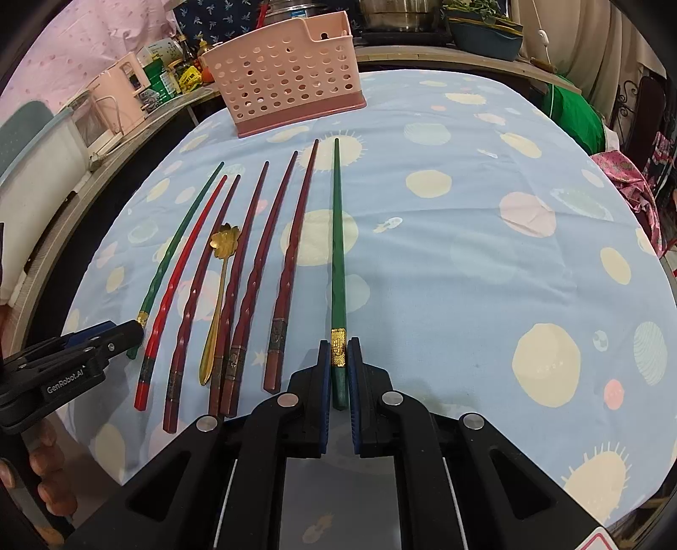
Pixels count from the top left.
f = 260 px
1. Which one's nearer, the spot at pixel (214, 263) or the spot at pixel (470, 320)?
the spot at pixel (470, 320)
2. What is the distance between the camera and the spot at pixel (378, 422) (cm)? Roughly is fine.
~7cm
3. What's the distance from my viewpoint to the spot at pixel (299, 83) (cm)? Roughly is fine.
~25cm
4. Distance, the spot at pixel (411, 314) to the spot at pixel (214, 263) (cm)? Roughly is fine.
~14cm
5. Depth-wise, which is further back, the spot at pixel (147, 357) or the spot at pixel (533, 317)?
the spot at pixel (147, 357)
